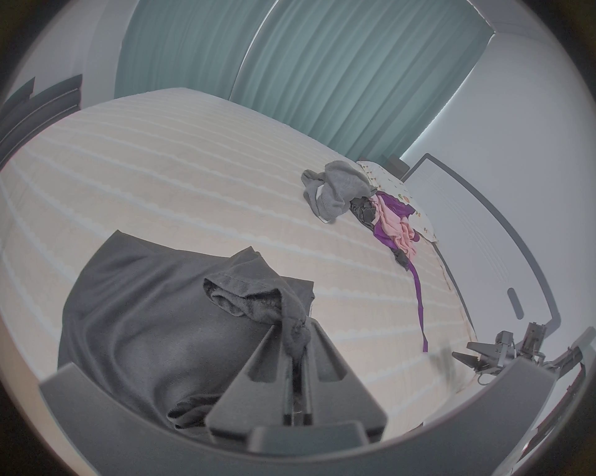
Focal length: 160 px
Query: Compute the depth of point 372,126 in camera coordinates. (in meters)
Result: 1.228
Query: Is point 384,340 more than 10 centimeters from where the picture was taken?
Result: Yes.
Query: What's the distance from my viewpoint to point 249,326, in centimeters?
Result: 15.5
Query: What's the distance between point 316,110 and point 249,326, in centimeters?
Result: 159.0
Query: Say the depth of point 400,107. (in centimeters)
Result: 104.0
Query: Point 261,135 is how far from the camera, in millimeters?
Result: 604
